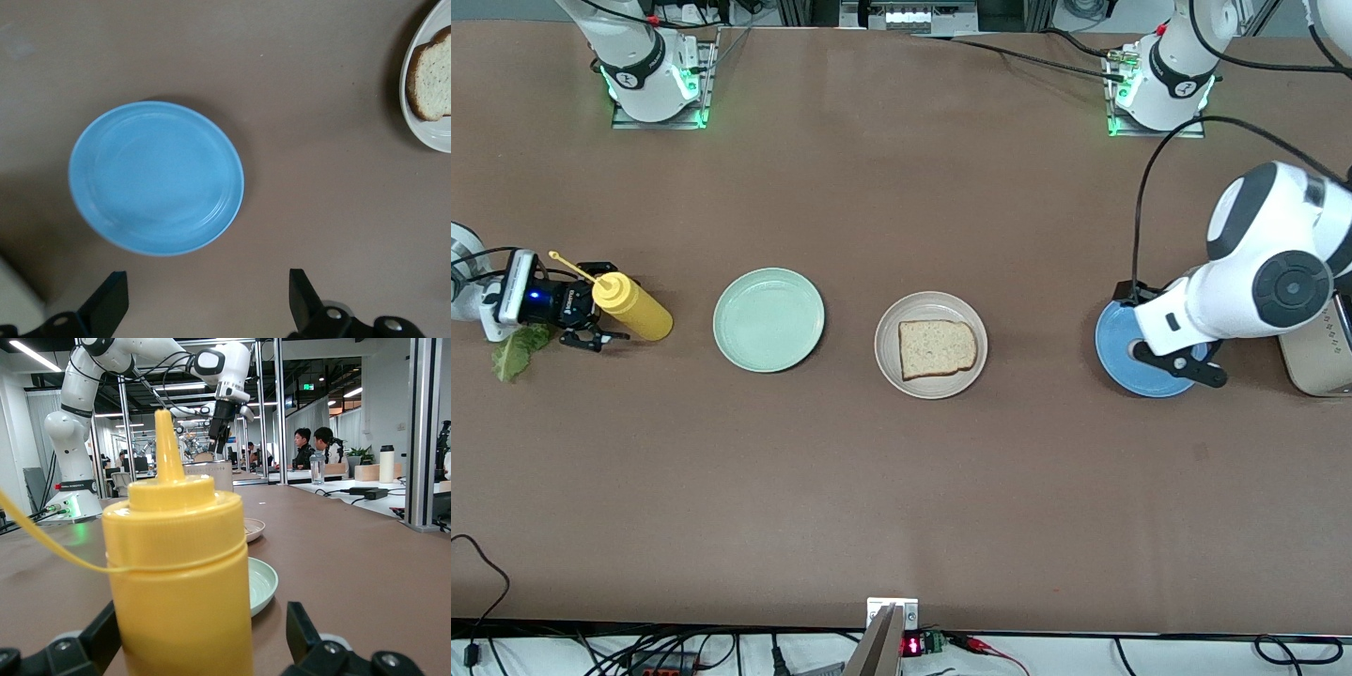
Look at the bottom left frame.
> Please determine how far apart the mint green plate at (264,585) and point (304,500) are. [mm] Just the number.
753
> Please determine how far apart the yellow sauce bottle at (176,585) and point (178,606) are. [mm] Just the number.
8
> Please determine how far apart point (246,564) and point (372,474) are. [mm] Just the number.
1763
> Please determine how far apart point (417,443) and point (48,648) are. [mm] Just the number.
703
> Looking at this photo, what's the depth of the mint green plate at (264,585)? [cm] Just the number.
36.3
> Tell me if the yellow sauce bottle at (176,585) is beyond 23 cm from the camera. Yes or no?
no
